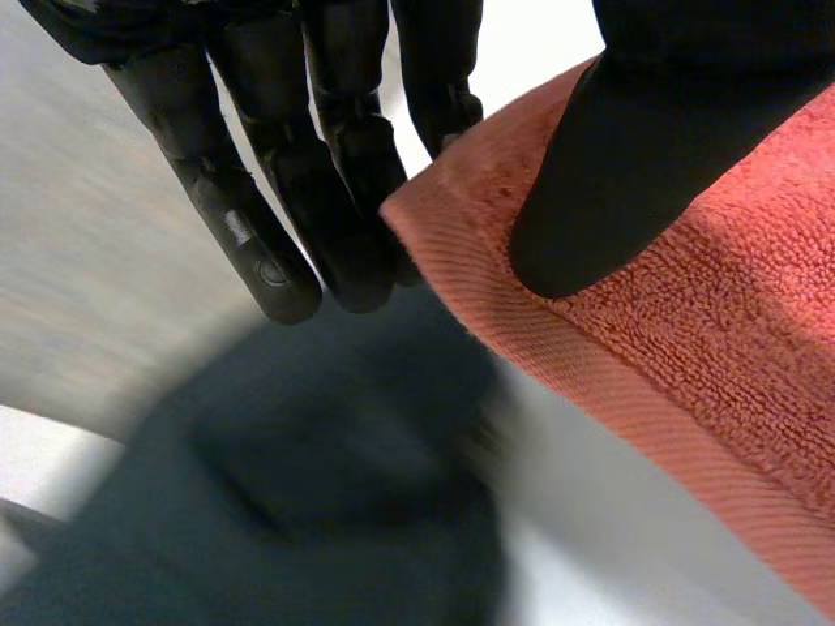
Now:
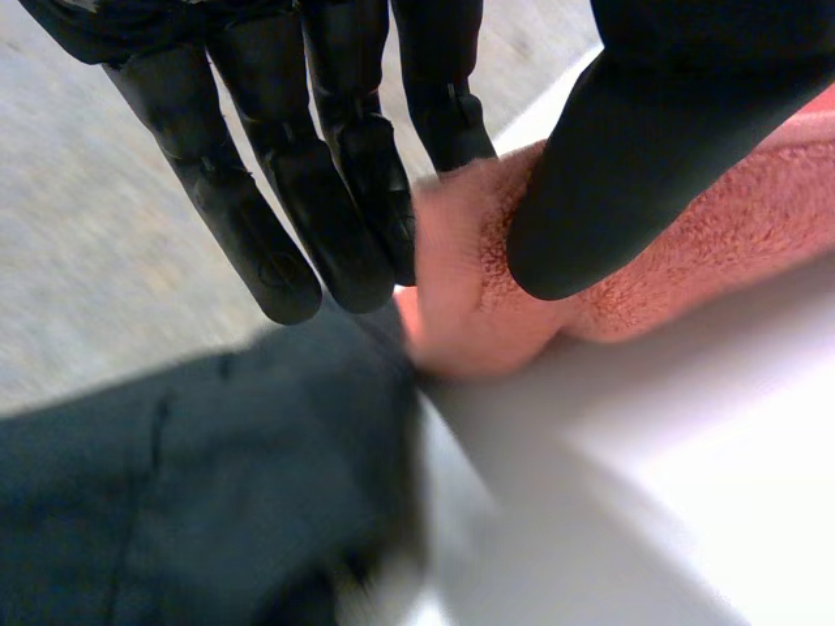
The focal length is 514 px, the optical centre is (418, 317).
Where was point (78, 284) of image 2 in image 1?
[89, 235]
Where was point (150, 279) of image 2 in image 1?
[157, 216]
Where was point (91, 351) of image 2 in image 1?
[121, 297]
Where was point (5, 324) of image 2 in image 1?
[33, 287]
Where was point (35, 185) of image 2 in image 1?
[13, 140]
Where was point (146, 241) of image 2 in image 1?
[142, 178]
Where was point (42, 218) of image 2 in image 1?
[32, 174]
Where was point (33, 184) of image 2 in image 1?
[10, 140]
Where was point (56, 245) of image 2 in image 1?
[55, 200]
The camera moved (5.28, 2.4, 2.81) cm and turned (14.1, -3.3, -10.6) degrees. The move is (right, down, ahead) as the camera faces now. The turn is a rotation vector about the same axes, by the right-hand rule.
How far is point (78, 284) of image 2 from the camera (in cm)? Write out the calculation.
Match in image 1: (89, 235)
Lens distortion: small
Without the rotation = (89, 235) rotated by (-14.1, 3.3, 10.6) degrees = (144, 309)
Shift in x = 144 - 78 = 66 px
Pixels from centre = 144 - 418 = -274 px
Depth = (focal length * move right - pixels from centre * move ahead) / shift = (514 * 5.28 - (-274) * 2.81) / 66 = (2713.92 - (-769.94)) / 66 = 3483.86 / 66 = 52.8 cm
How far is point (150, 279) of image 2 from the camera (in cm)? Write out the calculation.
Match in image 1: (157, 216)
Lens distortion: small
Without the rotation = (157, 216) rotated by (-14.1, 3.3, 10.6) degrees = (210, 303)
Shift in x = 210 - 150 = 60 px
Pixels from centre = 210 - 418 = -208 px
Depth = (focal length * move right - pixels from centre * move ahead) / shift = (514 * 5.28 - (-208) * 2.81) / 60 = (2713.92 - (-584.48)) / 60 = 3298.4 / 60 = 55.0 cm
